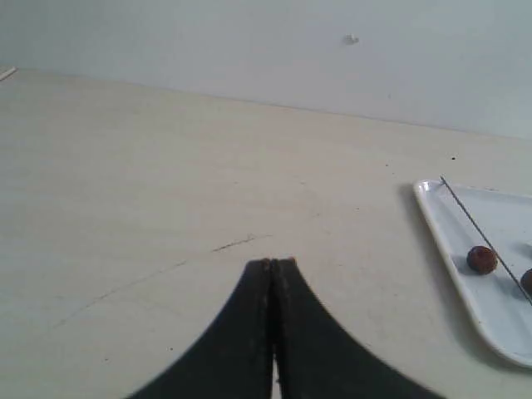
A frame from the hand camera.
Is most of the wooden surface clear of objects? Yes, it's mostly bare.
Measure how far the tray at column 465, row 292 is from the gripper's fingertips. The tray at column 465, row 292 is 0.31 meters away.
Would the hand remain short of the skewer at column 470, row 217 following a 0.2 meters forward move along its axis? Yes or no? yes
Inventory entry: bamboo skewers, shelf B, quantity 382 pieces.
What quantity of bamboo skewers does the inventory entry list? 382 pieces
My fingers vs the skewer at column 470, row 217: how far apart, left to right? Roughly 0.24 meters to the right for the skewer at column 470, row 217.
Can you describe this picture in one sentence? A dark gripper points out over a mostly bare, light wooden surface, with a white tray holding a thin stick and small dark round items at the right edge.
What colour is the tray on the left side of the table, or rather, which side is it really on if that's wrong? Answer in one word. Right
